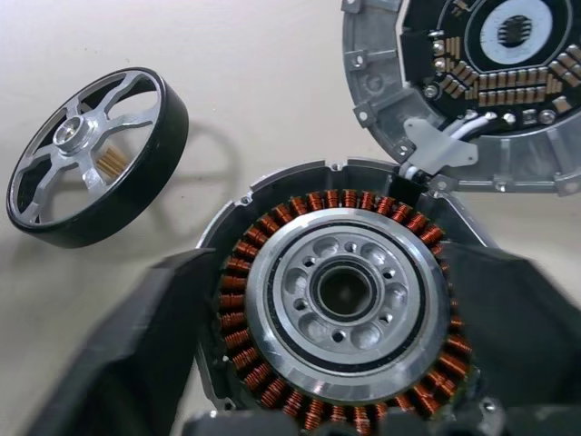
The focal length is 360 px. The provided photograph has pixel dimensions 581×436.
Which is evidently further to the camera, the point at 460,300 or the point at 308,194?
the point at 308,194

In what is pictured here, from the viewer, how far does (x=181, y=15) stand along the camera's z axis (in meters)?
0.242

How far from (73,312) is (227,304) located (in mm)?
68

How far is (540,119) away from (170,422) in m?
0.116

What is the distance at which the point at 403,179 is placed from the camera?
117 mm

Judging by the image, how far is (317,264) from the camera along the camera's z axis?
0.350 feet

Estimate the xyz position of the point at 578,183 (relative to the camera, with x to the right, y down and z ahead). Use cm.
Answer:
(7.8, -0.9, 9.4)

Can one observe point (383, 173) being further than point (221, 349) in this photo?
Yes

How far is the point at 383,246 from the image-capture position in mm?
108

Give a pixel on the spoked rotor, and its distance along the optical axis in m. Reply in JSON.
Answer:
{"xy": [92, 159], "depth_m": 0.131}

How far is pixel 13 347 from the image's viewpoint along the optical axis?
0.126m

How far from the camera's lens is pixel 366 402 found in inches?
3.45

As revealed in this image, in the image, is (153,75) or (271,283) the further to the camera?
(153,75)

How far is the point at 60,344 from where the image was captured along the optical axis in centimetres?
12.5

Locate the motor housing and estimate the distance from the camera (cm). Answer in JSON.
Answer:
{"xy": [340, 301], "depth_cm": 10.3}

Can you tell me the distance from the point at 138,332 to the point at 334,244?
0.216 feet

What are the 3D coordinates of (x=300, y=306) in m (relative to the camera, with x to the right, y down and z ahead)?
(0.004, 0.026, 0.104)

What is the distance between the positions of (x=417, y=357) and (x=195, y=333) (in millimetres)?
56

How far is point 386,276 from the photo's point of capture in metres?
0.106
